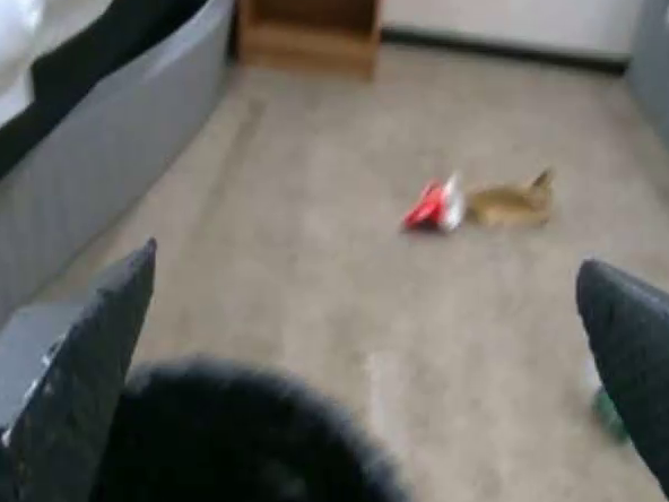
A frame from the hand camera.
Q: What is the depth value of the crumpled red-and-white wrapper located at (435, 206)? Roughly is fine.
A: 106 cm
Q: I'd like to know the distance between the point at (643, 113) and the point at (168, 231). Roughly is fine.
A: 139 cm
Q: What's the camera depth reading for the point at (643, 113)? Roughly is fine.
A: 164 cm
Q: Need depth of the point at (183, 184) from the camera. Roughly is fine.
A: 112 cm
